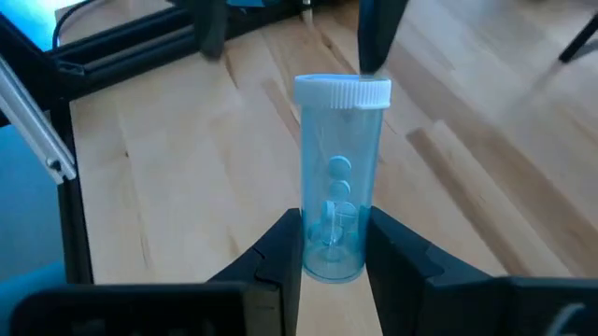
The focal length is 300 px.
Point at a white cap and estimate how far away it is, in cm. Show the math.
Position in the image: (329, 91)
Opposite edges: (294, 90), (389, 93)
Size in pixels = √((389 − 294)² + (93 − 90)²) = 95 px
Actual size ≈ 2.6 cm
Depth = focal length × actual size ÷ size in pixels = 300 × 2.6 ÷ 95 = 8.2 cm
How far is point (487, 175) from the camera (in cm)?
27.9
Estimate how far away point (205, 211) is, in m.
0.28
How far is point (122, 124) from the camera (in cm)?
33.6
